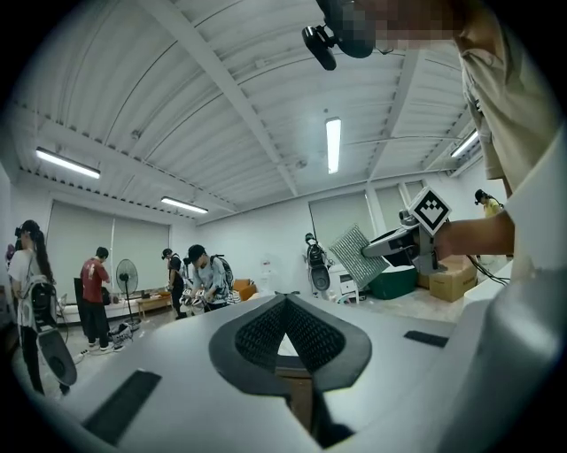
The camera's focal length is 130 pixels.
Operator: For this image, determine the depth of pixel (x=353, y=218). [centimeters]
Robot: I'd estimate 321.5 cm.
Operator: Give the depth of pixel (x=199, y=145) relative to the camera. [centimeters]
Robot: Roughly 161.3 cm.
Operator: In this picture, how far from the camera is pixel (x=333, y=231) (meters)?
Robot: About 3.321 m from the camera.
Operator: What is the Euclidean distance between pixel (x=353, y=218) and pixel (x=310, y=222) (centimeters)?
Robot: I'd say 112.0 cm.
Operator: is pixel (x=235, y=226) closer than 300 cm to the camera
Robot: No.
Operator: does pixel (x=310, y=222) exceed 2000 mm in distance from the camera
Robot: Yes.
